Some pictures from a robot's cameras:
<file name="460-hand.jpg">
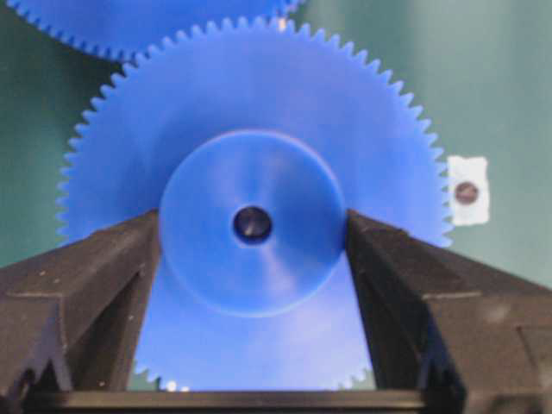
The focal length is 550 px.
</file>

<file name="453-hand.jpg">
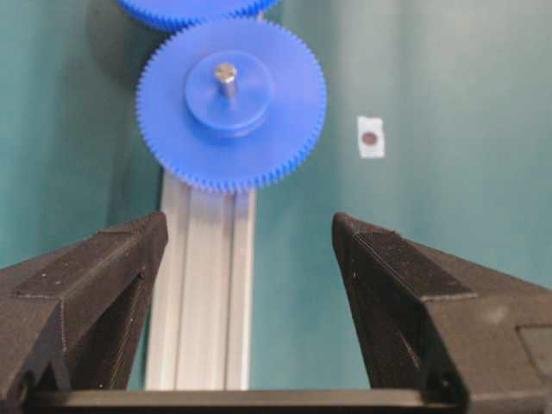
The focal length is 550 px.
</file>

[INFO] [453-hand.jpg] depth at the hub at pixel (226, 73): 32 centimetres
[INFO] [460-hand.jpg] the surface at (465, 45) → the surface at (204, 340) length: 15 centimetres
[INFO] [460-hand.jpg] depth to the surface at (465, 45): 22 centimetres
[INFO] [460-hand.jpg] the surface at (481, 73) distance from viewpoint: 22 centimetres
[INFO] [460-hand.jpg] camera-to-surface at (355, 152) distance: 16 centimetres
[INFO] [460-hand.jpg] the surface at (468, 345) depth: 9 centimetres
